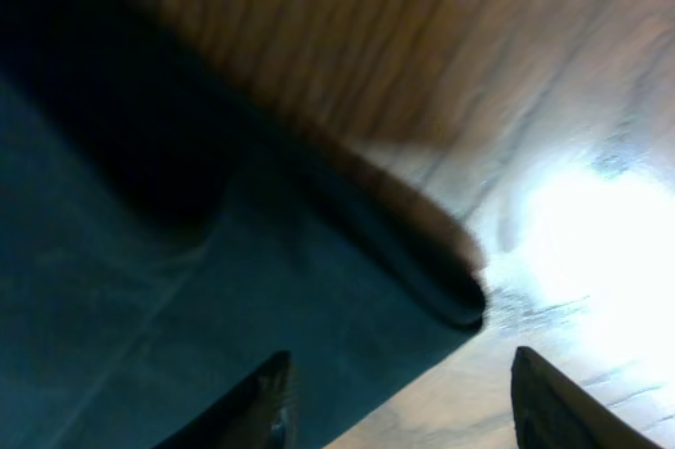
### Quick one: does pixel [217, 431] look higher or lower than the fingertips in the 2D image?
Lower

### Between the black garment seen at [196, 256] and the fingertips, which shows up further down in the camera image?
The fingertips

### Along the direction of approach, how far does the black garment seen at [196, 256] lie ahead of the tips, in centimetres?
3.8 cm

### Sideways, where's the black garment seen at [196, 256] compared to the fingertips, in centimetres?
Left by 6.1 cm

